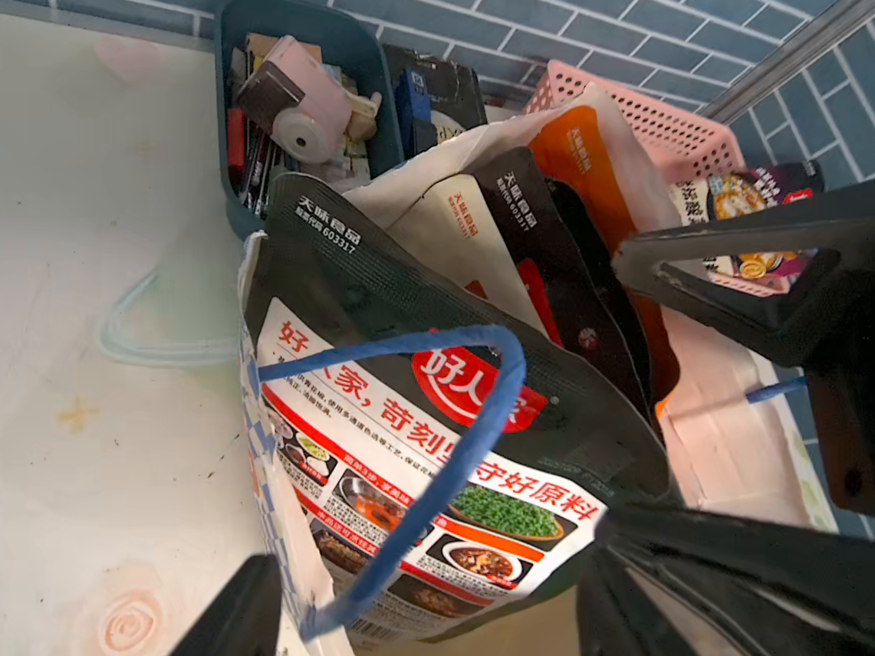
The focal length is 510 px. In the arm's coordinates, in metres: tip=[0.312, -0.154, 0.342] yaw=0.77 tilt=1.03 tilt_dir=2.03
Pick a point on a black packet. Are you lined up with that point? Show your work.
Black packet: at (425, 437)
Where the gripper would land, going straight down: (215, 558)
Offset right in the image ≈ 0.042 m
Offset up in the image ≈ 0.037 m
Image right, in the arm's axes = (cos(yaw), sin(yaw)) = (cos(0.77), sin(0.77)) = (0.718, 0.696)
Image up, in the arm's axes = (-sin(yaw), cos(yaw)) = (-0.696, 0.718)
Move = offset right · image right + offset up · image up = 0.042 · (0.718, 0.696) + 0.037 · (-0.696, 0.718) = (0.004, 0.056) m
Goal = tip + move = (0.312, -0.154) + (0.004, 0.056) = (0.316, -0.098) m
Distance to move = √(0.004² + 0.056²) = 0.056 m
Lined up (within 0.02 m)? 0.056 ≥ 0.02, so no
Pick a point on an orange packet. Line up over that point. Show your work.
Orange packet: at (582, 158)
Where the gripper would land, going straight down: (215, 558)
Offset right in the image ≈ 0.119 m
Offset up in the image ≈ 0.170 m
Image right, in the arm's axes = (cos(yaw), sin(yaw)) = (cos(0.77), sin(0.77)) = (0.718, 0.696)
Image up, in the arm's axes = (-sin(yaw), cos(yaw)) = (-0.696, 0.718)
Move = offset right · image right + offset up · image up = 0.119 · (0.718, 0.696) + 0.170 · (-0.696, 0.718) = (-0.033, 0.205) m
Goal = tip + move = (0.312, -0.154) + (-0.033, 0.205) = (0.279, 0.051) m
Distance to move = √((-0.033)² + 0.205²) = 0.208 m
Already lined up (within 0.02 m)? 0.208 ≥ 0.02, so no
